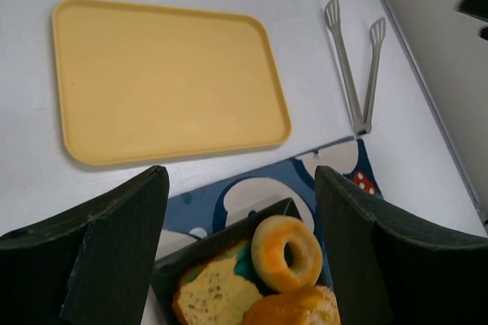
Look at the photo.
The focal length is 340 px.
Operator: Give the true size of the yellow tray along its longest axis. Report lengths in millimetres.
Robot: about 308 mm
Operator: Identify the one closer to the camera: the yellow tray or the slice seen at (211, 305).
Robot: the slice
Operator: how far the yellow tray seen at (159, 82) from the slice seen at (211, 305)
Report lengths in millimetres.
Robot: about 278 mm
